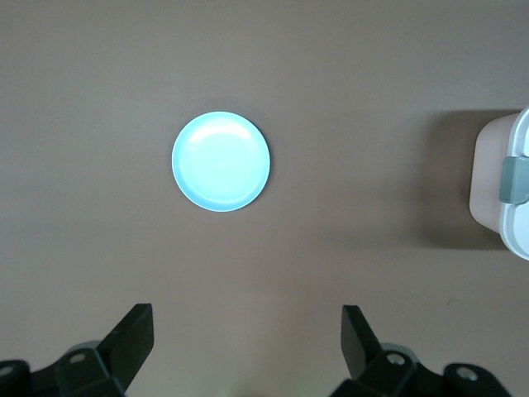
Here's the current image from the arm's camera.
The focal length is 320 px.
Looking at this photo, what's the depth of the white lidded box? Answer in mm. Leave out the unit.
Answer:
442
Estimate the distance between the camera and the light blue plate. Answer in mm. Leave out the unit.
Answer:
608
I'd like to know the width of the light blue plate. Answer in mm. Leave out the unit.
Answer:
185
